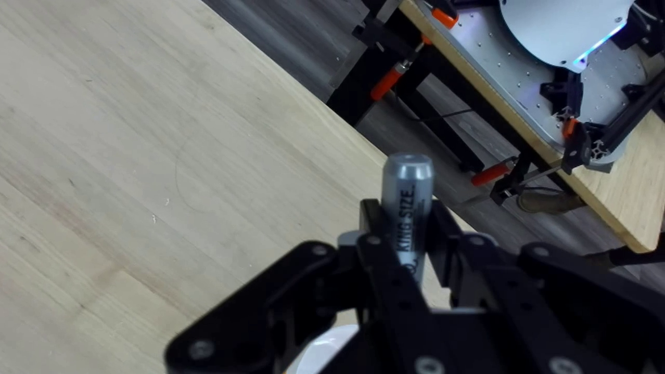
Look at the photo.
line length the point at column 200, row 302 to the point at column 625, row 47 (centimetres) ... 86.6
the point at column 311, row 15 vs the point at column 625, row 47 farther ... point at column 311, row 15
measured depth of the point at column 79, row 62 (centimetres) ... 31.2
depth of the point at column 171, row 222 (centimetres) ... 29.0
